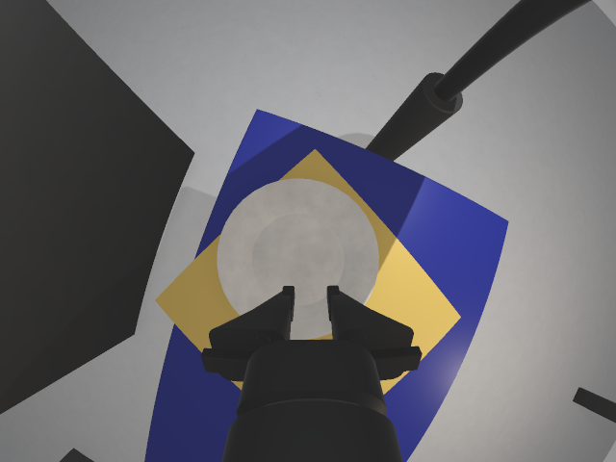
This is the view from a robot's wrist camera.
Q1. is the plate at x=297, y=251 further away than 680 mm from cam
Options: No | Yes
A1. No

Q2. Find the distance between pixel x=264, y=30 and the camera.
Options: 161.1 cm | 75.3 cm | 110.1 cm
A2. 110.1 cm

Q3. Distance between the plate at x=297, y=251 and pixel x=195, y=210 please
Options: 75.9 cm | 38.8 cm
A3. 75.9 cm

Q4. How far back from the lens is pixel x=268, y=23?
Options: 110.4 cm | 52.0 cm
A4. 110.4 cm

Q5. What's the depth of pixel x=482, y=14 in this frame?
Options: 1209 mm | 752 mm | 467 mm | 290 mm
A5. 1209 mm

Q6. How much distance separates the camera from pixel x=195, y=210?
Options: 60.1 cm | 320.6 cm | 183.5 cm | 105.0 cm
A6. 105.0 cm

